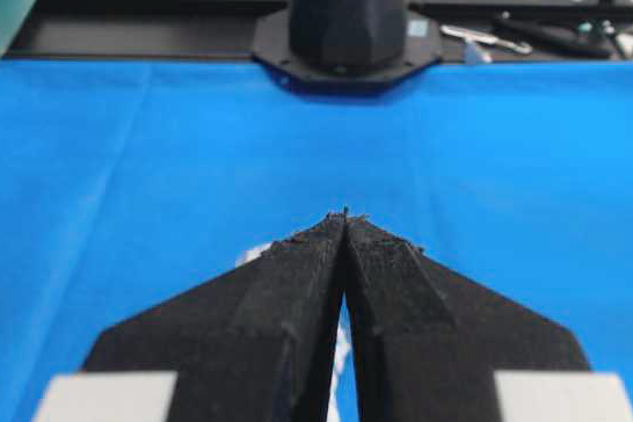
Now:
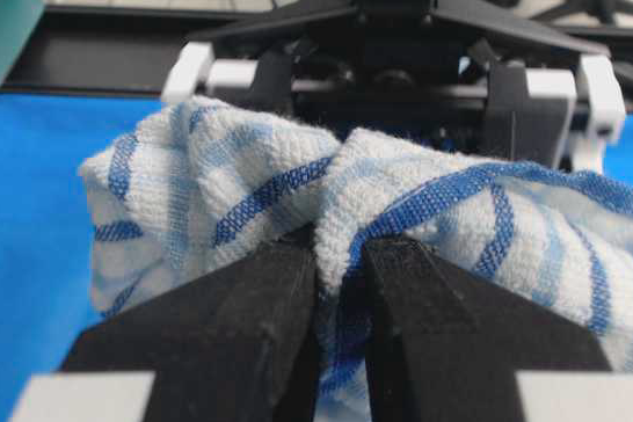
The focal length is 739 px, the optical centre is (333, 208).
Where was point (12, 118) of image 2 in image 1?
[16, 80]
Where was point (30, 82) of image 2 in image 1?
[30, 51]
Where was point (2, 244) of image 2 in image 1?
[16, 171]
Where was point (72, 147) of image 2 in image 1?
[72, 100]
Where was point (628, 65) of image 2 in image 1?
[562, 29]
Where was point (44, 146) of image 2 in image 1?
[47, 100]
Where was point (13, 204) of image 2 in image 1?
[23, 143]
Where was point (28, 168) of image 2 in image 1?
[34, 116]
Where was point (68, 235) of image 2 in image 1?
[74, 164]
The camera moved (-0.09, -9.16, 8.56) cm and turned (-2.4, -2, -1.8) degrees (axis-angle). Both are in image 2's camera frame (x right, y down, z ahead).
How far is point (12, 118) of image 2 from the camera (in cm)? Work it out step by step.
Match in image 1: (16, 80)
Lens distortion: small
Without the rotation = (16, 80) rotated by (2.4, 2, 1.8) degrees = (48, 40)
Disparity in y = 40 - 118 = -78 px
Pixels from centre = 40 - 208 = -168 px
Depth = (focal length * move down - pixels from centre * move ahead) / disparity = (739 * (-9.16) - (-168) * 8.56) / (-78) = (-6769.24 - (-1438.08)) / (-78) = -5331.16 / (-78) = 68.3 cm
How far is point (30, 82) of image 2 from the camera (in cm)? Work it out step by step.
Match in image 1: (30, 51)
Lens distortion: small
Without the rotation = (30, 51) rotated by (2.4, 2, 1.8) degrees = (62, 12)
Disparity in y = 12 - 82 = -70 px
Pixels from centre = 12 - 208 = -196 px
Depth = (focal length * move down - pixels from centre * move ahead) / disparity = (739 * (-9.16) - (-196) * 8.56) / (-70) = (-6769.24 - (-1677.76)) / (-70) = -5091.48 / (-70) = 72.7 cm
